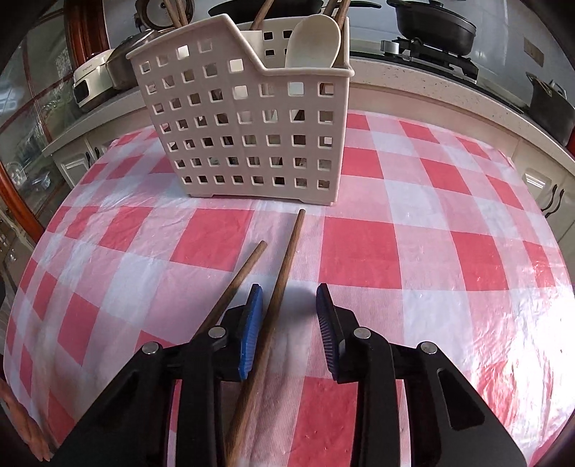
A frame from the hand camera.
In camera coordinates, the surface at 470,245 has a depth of 14.5 centimetres.
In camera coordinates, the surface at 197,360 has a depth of 6.2 centimetres.
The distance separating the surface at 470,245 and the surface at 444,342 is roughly 9.4 centimetres.
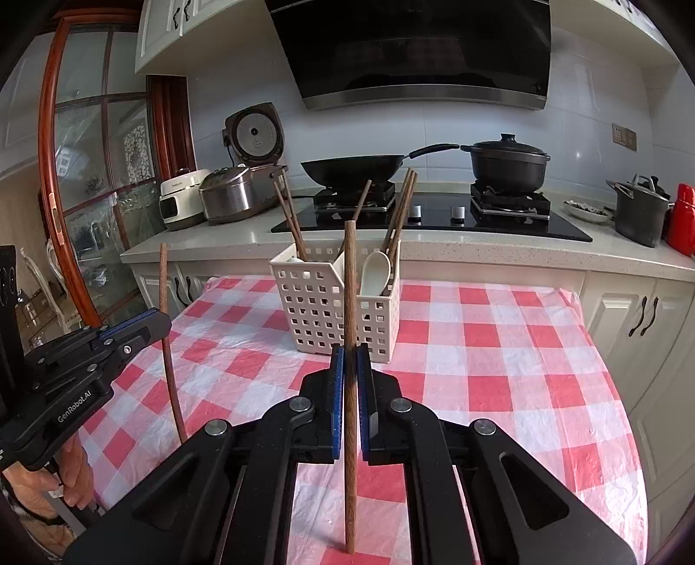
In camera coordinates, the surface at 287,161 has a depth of 107.8 centimetres.
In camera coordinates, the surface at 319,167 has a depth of 68.9 centimetres.
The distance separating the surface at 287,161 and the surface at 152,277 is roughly 75.3 centimetres.
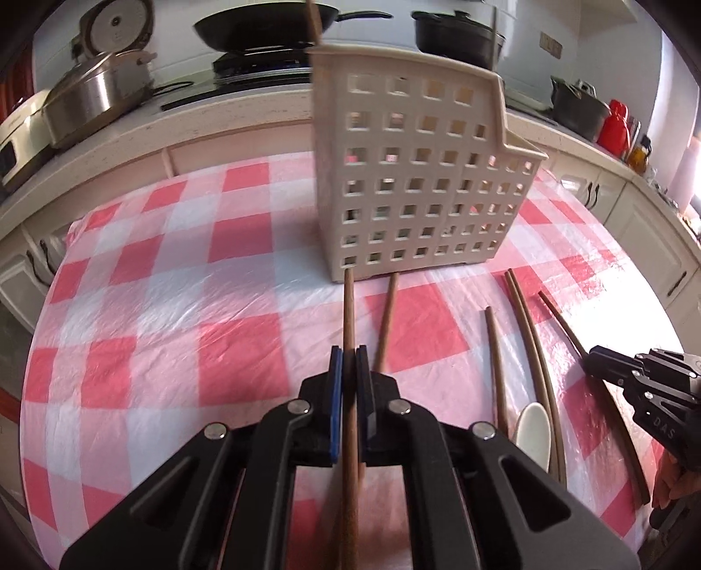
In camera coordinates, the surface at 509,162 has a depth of 13.3 centimetres.
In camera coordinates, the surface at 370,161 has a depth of 12.1 centimetres.
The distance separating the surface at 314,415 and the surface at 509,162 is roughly 17.0 centimetres.
